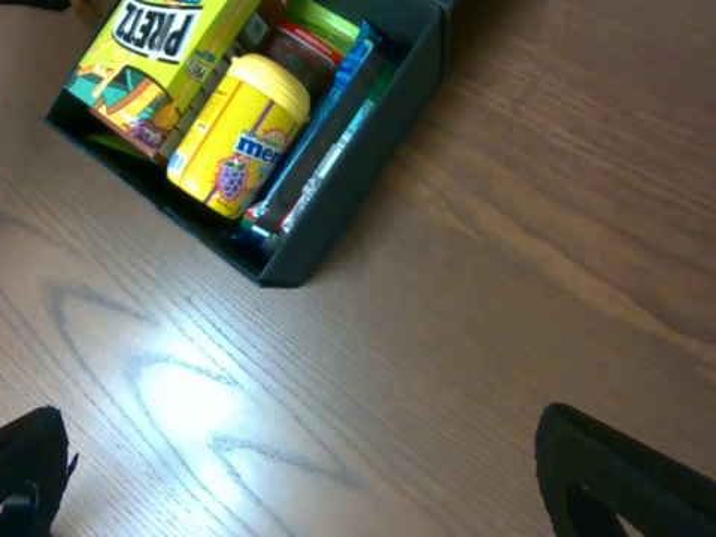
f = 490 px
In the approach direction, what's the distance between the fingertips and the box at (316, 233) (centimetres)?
21.6
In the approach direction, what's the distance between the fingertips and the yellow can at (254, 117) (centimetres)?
22.1
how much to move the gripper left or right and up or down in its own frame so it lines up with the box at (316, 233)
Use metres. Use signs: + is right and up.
[+0.013, -0.037]
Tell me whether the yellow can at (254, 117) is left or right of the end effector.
left
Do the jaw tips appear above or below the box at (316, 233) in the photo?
below
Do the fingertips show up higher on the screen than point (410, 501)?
yes
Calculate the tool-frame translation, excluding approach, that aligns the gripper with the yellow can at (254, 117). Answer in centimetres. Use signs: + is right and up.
[-2.5, +3.3]
